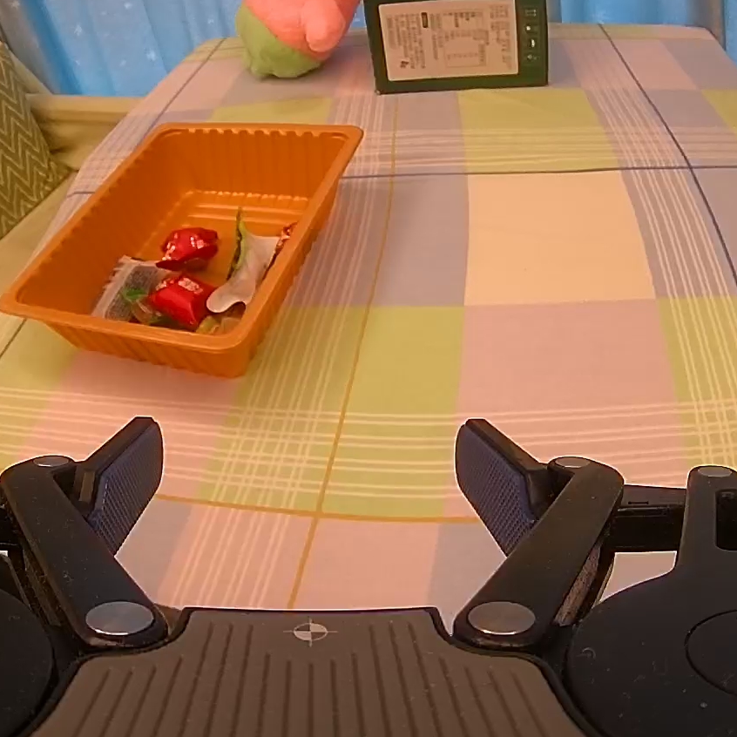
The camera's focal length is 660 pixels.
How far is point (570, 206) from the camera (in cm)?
53.0
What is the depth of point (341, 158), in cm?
52.7
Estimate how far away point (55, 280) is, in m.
0.495
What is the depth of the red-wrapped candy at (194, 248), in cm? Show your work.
True size: about 4.6 cm
Edges: (163, 248), (218, 248)
Size in pixels = 218 - 163 = 55 px
Depth = focal length * true size / size in pixels = 660 * 4.6 / 55 = 55.2 cm
